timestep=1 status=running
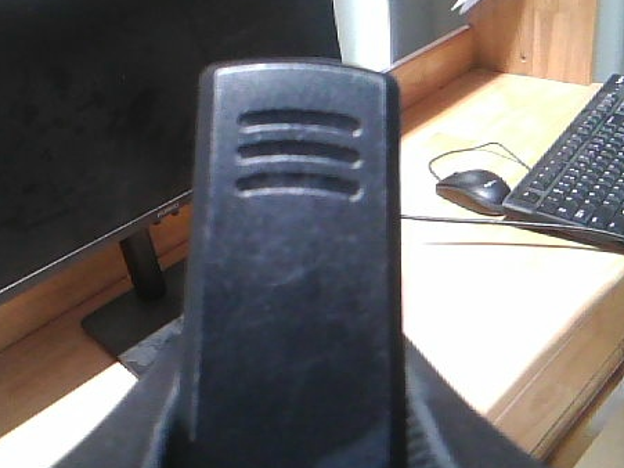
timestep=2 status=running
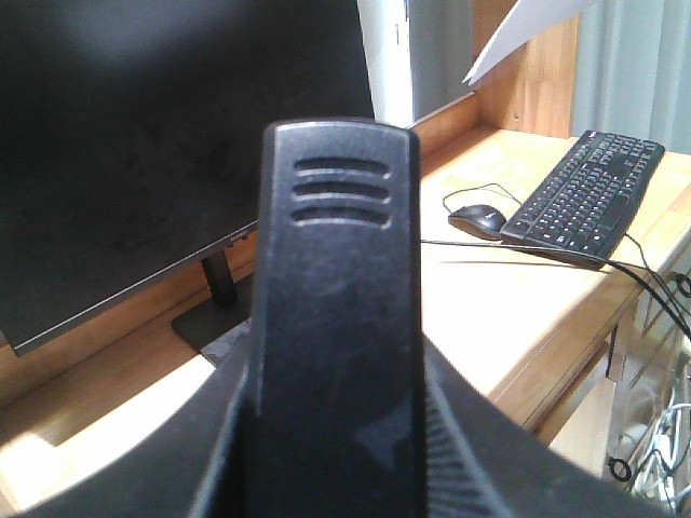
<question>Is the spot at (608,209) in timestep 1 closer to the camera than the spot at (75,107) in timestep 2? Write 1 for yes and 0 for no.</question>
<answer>0</answer>
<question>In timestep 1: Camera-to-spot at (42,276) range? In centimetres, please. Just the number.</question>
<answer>59.5</answer>
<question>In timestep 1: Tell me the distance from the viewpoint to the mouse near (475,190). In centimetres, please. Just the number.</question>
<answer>86.1</answer>
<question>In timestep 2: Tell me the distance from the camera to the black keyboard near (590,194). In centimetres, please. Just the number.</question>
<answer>87.0</answer>
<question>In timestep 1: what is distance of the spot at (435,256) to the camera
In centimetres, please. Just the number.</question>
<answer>77.9</answer>
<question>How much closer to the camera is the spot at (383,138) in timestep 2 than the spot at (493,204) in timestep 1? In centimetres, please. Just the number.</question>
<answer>73.9</answer>
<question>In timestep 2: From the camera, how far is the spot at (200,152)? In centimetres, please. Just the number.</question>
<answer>60.3</answer>
